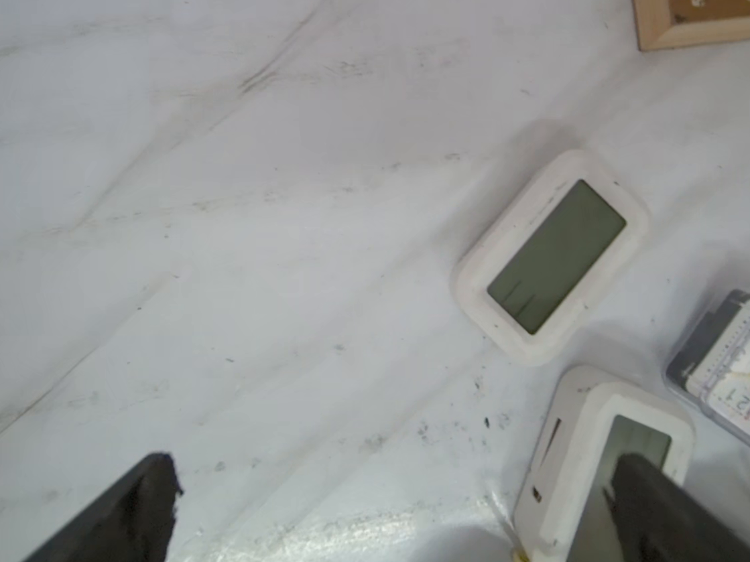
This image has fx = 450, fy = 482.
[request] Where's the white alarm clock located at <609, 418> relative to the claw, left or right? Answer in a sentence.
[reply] Aligning the TCP with the white alarm clock located at <609, 418> requires a shift to the right.
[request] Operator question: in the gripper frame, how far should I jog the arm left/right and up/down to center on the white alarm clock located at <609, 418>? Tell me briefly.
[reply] Shift 9.4 cm to the right and 7.0 cm down.
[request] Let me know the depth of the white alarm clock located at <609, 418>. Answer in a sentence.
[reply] The range from the camera to the white alarm clock located at <609, 418> is 19.7 cm.
